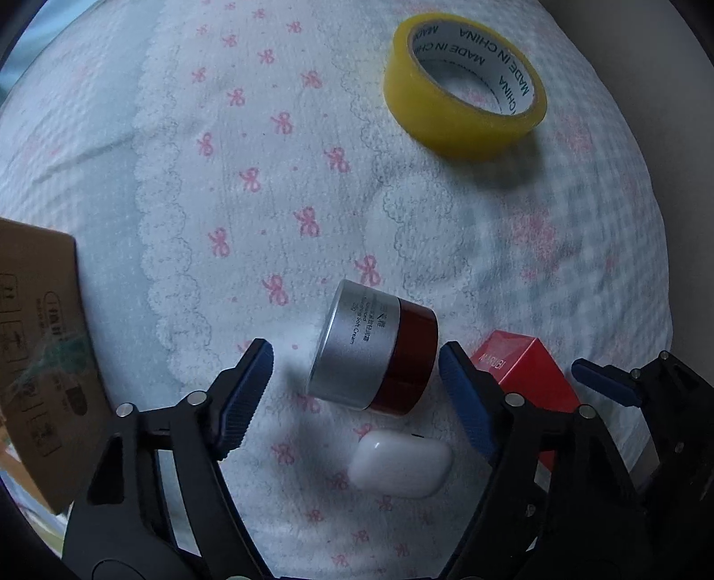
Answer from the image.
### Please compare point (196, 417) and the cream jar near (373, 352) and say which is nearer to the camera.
point (196, 417)

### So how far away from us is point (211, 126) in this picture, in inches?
approx. 4.8 in

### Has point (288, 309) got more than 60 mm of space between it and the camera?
yes

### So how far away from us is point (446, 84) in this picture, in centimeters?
approx. 13.5 cm

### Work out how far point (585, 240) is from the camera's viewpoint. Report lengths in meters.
approx. 0.139 m

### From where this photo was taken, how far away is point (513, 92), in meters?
approx. 0.120 m

